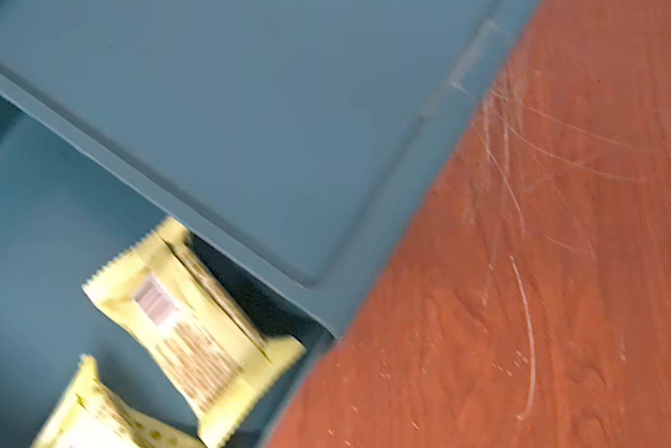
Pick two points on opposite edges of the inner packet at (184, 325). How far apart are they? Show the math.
True size ≈ 8.8 cm
Edge pixels: (117, 257), (258, 399)
Apparent size = √((258 - 117)² + (399 - 257)²) = 200 px
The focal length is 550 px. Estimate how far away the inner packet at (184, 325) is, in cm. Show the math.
Depth = focal length × true size / apparent size = 550 × 8.8 / 200 = 24.2 cm
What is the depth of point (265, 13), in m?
0.219
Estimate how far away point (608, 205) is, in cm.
46.0
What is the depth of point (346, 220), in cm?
19.4
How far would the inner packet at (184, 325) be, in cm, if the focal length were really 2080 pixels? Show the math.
Depth = focal length × true size / apparent size = 2080 × 8.8 / 200 = 91.5 cm
